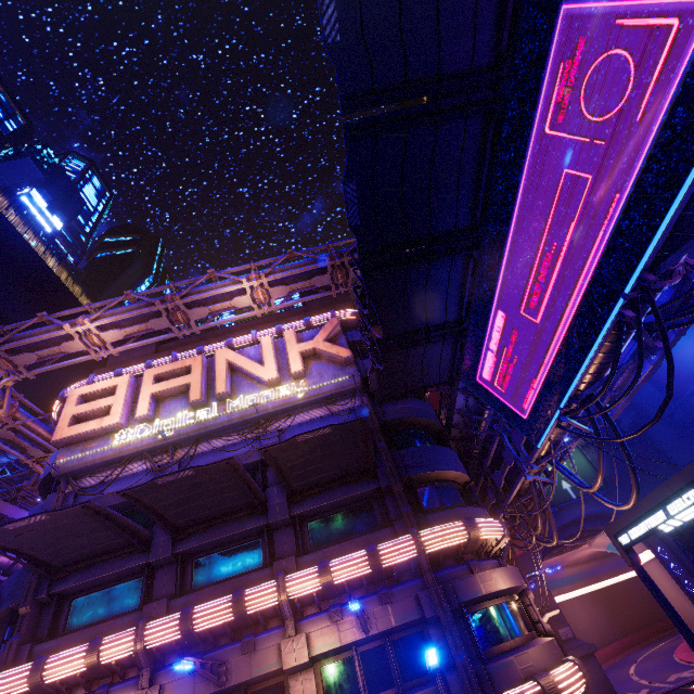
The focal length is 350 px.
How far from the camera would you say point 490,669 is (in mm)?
10891

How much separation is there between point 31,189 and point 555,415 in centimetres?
10867

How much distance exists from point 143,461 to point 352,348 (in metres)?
12.7

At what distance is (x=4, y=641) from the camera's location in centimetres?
1327

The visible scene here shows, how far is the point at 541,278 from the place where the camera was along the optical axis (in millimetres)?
10234

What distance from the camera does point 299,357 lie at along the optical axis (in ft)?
61.5

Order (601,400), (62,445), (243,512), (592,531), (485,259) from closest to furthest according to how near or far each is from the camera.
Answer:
(485,259) < (601,400) < (243,512) < (62,445) < (592,531)

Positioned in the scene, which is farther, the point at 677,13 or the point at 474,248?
the point at 474,248

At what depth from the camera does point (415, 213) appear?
11008 mm

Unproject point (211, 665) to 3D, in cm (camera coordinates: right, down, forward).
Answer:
(-459, 1082, 1180)

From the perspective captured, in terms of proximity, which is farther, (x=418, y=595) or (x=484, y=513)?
(x=484, y=513)

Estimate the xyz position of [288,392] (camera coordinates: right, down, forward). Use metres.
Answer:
(-3.00, 2.33, 17.95)

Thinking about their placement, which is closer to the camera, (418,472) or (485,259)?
(485,259)

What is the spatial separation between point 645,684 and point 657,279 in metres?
44.2

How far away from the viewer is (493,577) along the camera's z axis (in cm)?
1291

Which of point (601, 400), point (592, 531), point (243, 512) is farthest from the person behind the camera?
point (592, 531)

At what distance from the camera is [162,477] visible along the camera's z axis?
11961mm

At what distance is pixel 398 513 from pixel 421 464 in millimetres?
2336

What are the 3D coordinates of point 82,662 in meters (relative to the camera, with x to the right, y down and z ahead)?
(-8.88, 10.60, 11.67)

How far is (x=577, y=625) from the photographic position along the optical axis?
5244cm

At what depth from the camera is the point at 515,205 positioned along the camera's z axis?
32.2 ft

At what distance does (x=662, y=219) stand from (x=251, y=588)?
53.0 feet

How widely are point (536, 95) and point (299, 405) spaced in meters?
14.8
